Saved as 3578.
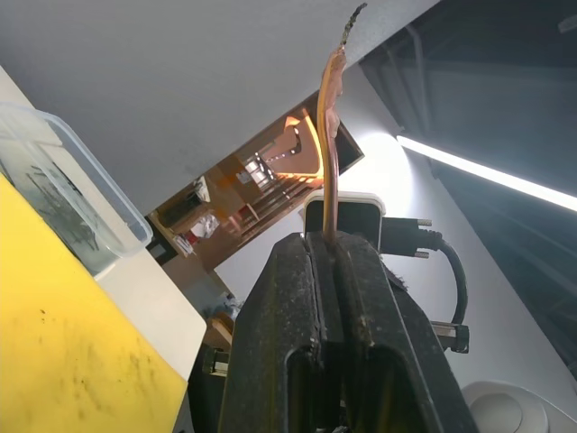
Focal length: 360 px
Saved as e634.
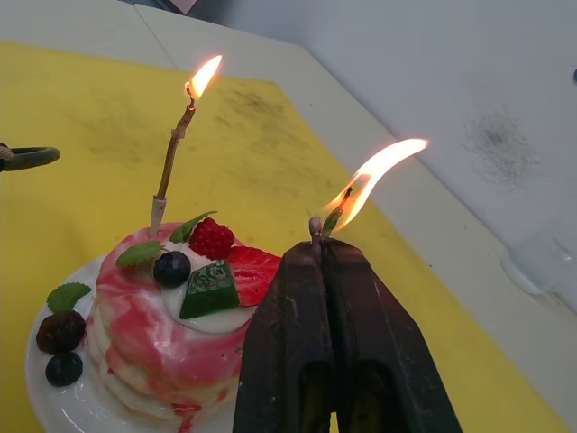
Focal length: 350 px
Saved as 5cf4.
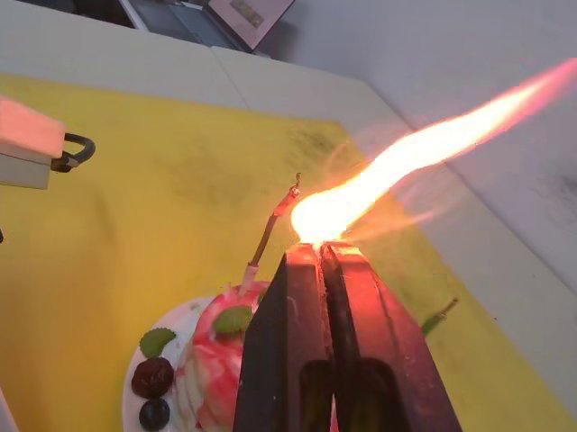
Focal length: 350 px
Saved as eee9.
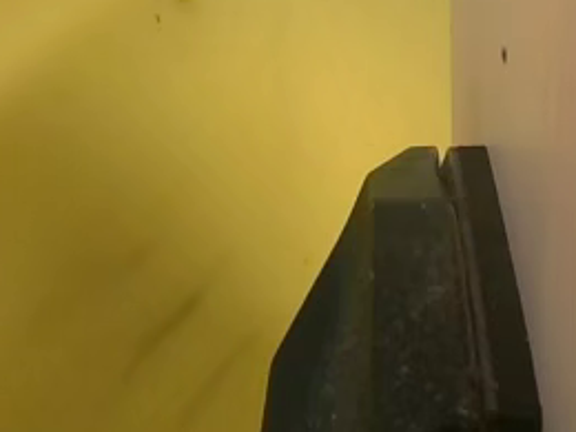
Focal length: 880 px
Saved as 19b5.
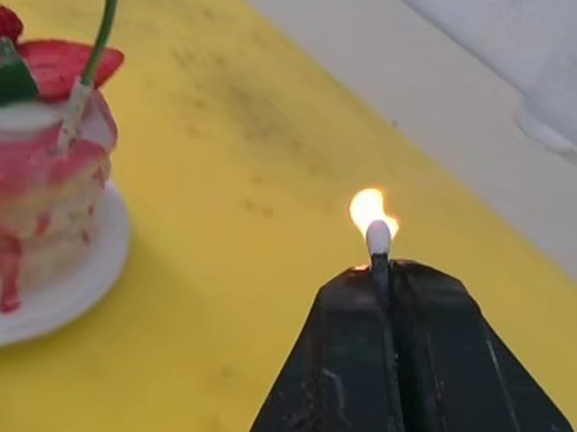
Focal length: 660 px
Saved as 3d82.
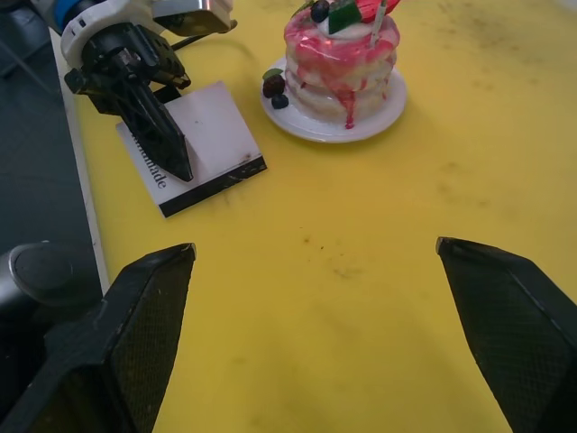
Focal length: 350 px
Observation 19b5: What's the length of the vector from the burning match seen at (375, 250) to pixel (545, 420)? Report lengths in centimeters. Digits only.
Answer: 4.3
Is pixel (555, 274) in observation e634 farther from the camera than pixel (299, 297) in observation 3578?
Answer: Yes.
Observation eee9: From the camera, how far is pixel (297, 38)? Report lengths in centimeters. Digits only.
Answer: 18.4
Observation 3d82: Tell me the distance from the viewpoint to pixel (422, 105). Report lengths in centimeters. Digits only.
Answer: 30.2
